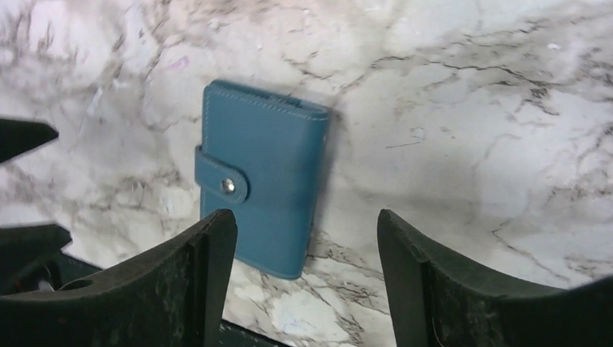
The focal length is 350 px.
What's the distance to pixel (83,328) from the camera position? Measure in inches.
2.2 in.
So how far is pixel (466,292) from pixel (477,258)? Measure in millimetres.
124 mm.
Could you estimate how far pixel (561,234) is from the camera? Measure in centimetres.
15.2 cm.
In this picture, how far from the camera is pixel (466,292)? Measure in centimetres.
6.3 cm.
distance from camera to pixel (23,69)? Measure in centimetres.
30.2 cm.
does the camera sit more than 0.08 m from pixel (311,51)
Yes.
